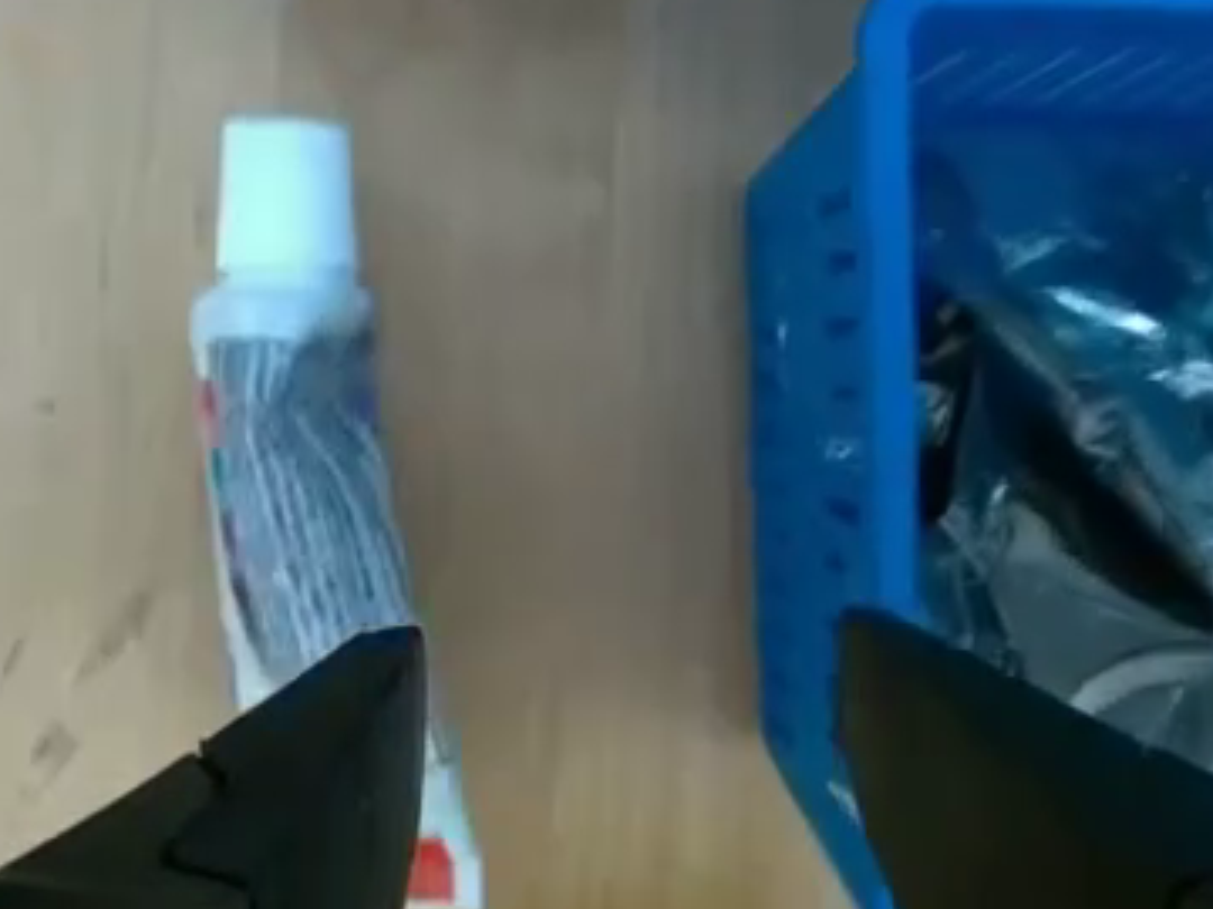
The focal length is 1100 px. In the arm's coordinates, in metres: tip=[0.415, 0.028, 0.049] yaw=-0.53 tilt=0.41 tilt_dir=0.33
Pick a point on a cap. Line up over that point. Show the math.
Cap: at (288, 223)
Where the gripper would land: (505, 581)
Gap right in the image ≈ -0.030 m
Gap up in the image ≈ 0.046 m
Image right, in the arm's axes = (cos(yaw), sin(yaw)) = (cos(-0.53), sin(-0.53)) = (0.863, -0.506)
Image up, in the arm's axes = (-sin(yaw), cos(yaw)) = (0.506, 0.863)
Move = gap right × image right + gap up × image up = -0.030 × (0.863, -0.506) + 0.046 × (0.506, 0.863) = (-0.003, 0.055) m
Target = tip + move = (0.415, 0.028) + (-0.003, 0.055) = (0.412, 0.083) m
Length of the move = √((-0.003)² + 0.055²) = 0.055 m
Lined up before the move (within 0.02 m)? 0.055 ≥ 0.02, so no
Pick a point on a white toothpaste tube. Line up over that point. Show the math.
White toothpaste tube: at (308, 543)
Where the gripper would land: (505, 581)
Gap right in the image ≈ -0.028 m
Gap up in the image ≈ 0.008 m
Image right, in the arm's axes = (cos(yaw), sin(yaw)) = (cos(-0.53), sin(-0.53)) = (0.863, -0.506)
Image up, in the arm's axes = (-sin(yaw), cos(yaw)) = (0.506, 0.863)
Move = gap right × image right + gap up × image up = -0.028 × (0.863, -0.506) + 0.008 × (0.506, 0.863) = (-0.020, 0.021) m
Target = tip + move = (0.415, 0.028) + (-0.020, 0.021) = (0.395, 0.049) m
Length of the move = √((-0.020)² + 0.021²) = 0.029 m
Lined up before the move (within 0.02 m)? 0.029 ≥ 0.02, so no
